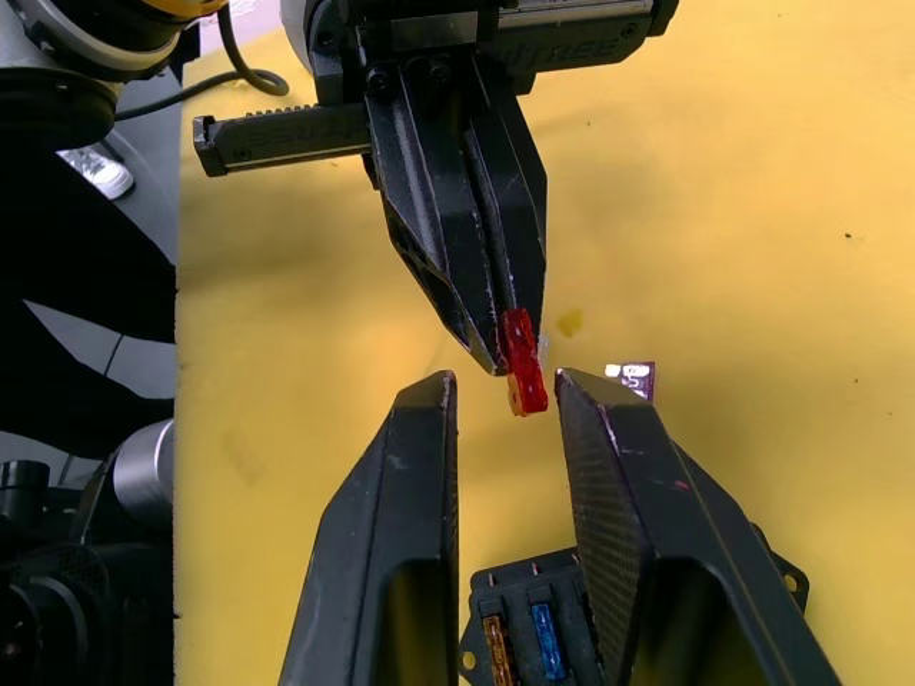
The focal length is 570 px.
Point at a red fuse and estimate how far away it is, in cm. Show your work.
Pixel: (529, 399)
Endpoints: (510, 310), (531, 412)
Span in pixels = √((531 - 510)² + (412 - 310)²) = 104 px
Real span ≈ 1.9 cm
Depth = focal length × real span / span in pixels = 570 × 1.9 / 104 = 10.4 cm
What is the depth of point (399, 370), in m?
0.239
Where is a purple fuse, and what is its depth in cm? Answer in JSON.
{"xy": [636, 375], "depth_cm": 21.8}
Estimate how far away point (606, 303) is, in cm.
23.7
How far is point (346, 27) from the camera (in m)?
0.122
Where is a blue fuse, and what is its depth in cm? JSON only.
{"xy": [554, 653], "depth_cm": 16.0}
